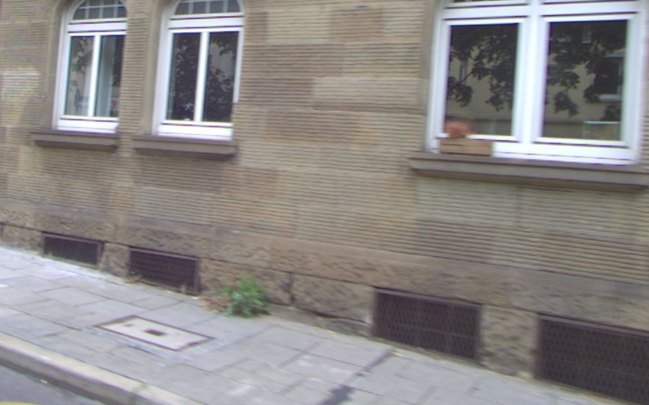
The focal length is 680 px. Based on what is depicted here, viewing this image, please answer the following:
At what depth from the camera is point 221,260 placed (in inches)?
262

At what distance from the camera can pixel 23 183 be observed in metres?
7.72

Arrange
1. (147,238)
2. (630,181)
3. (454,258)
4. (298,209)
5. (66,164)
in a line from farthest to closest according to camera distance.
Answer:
(66,164), (147,238), (298,209), (454,258), (630,181)

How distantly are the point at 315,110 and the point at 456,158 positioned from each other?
4.43 ft

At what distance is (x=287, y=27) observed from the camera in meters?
6.46

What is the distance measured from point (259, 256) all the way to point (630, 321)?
301 centimetres

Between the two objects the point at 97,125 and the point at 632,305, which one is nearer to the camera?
the point at 632,305

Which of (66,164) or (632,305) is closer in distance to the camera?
(632,305)

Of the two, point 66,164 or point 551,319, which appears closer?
point 551,319

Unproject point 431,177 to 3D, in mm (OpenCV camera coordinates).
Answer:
(880, -217, 5994)

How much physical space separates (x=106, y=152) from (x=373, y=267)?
3219 millimetres

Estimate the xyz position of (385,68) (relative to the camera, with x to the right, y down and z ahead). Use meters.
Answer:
(0.53, -1.15, 6.13)

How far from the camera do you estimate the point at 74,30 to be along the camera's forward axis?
7.72 m

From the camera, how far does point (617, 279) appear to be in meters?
5.52

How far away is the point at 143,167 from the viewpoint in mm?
7094

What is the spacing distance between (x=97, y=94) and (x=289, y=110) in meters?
2.60

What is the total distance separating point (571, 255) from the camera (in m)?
5.62

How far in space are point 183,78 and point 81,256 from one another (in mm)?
4790

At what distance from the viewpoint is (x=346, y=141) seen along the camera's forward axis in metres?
6.26

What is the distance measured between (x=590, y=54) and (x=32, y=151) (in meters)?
7.42

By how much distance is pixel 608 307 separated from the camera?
17.8 ft

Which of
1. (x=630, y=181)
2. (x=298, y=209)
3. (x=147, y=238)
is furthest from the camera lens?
(x=147, y=238)

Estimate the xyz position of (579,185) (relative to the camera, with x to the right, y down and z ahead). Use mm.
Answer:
(1909, -136, 5576)
